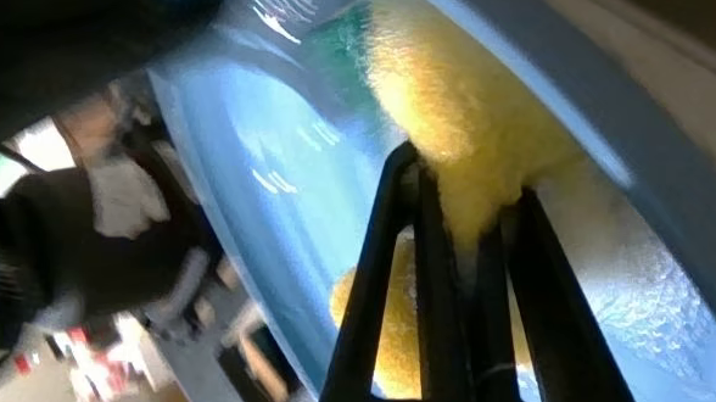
Measure the spot at (9,221) to the spot at (89,183), straight line. Give it in mm. No need to be exact. Say it as you would aloud. -> Forty millimetres.
Measure the spot at (171,213) to the spot at (23,39), straight line. Give it in mm. No need to be exact. Say it as you would aloud. -> Two hundred thirty-eight millimetres.
Measure the spot at (244,384) to the spot at (532,118), straight line. Give it in mm. No need to be exact. Say it as you would aloud. -> Three hundred fifty-two millimetres.
is the spot at (532,118) behind the spot at (23,39) depth-wise
Answer yes or no. -> No.
Would the spot at (9,221) be farther from the viewpoint than the spot at (244,384)? Answer yes or no. -> No.
Along the viewing direction, how far away is the spot at (171,213), in mm? No need to be exact. Say it as you would aloud. -> Three hundred ninety-four millimetres.
From this vantage point, how far off is the spot at (60,222), in mm? No need to be exact. Say it as you would aloud. -> Three hundred sixty-seven millimetres.
Where along the depth axis is the spot at (89,183), counting from the camera, in mm? No need to be exact. Say it as you would aloud. -> Three hundred eighty-four millimetres.
